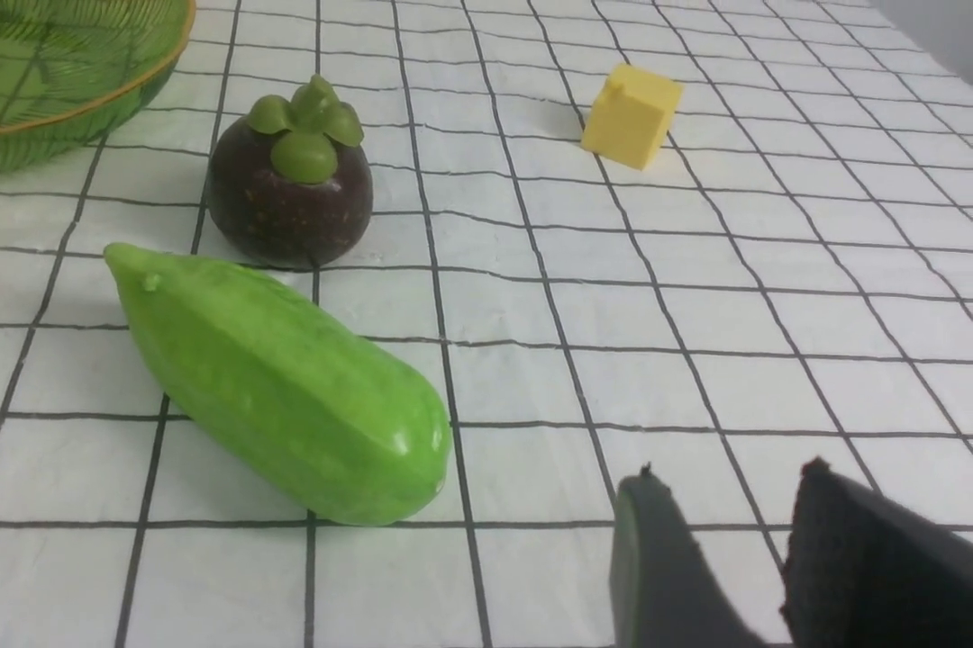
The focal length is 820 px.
Q1. Hey, how wide's the gourd?
A1. 5.0 centimetres

Q2. Which is nearer to us in this shot, the gourd or the mangosteen?
A2. the gourd

Q3. Report the longest visible dimension of the gourd.
A3. 12.1 centimetres

